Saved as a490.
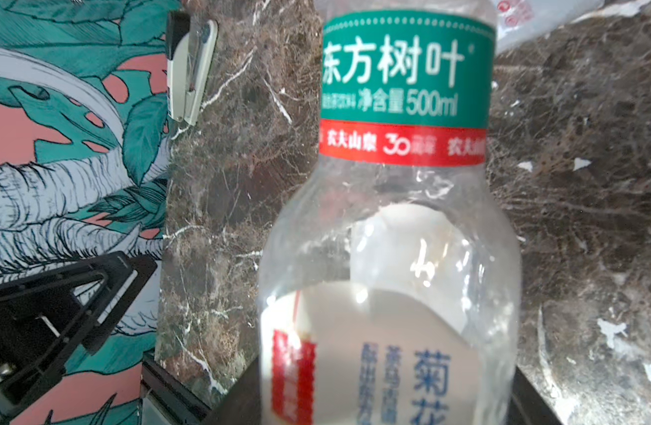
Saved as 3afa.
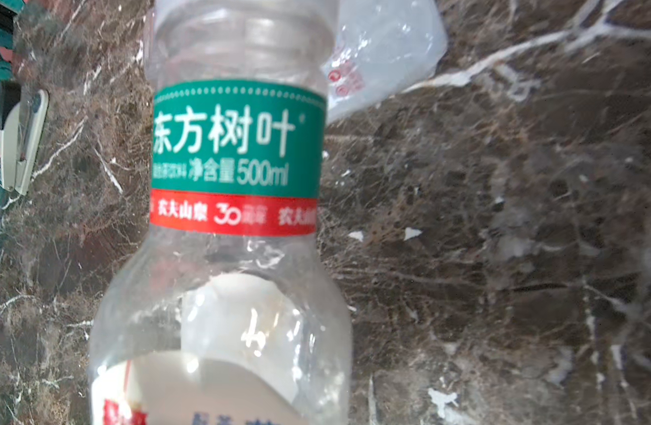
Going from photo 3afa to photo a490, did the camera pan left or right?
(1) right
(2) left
2
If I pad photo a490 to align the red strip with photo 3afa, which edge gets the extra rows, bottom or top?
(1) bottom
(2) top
2
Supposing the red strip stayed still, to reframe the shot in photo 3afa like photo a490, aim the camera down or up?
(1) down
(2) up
1
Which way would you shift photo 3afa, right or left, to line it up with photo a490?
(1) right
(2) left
1
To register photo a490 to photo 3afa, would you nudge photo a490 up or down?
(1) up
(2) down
2
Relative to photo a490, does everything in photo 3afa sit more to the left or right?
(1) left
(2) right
1
